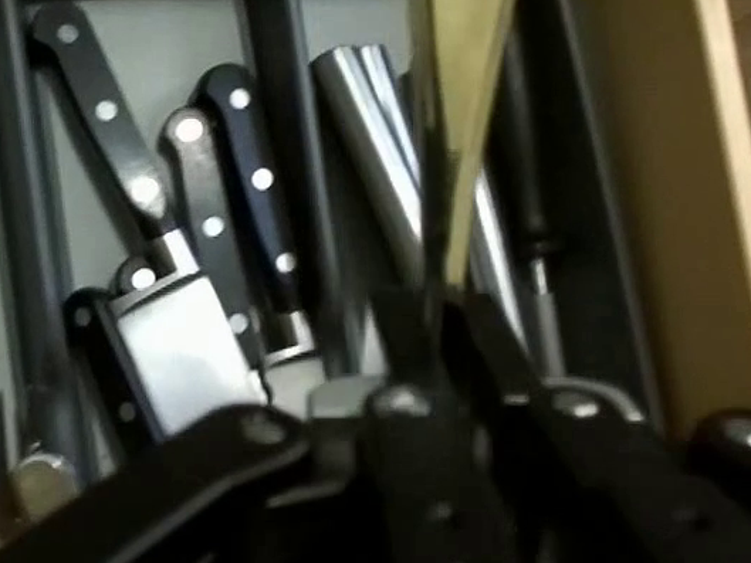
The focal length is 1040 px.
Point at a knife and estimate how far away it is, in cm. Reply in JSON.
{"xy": [190, 146], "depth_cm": 41.1}
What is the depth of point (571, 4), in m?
0.436
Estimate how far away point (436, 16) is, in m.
0.158
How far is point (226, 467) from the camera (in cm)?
11.3
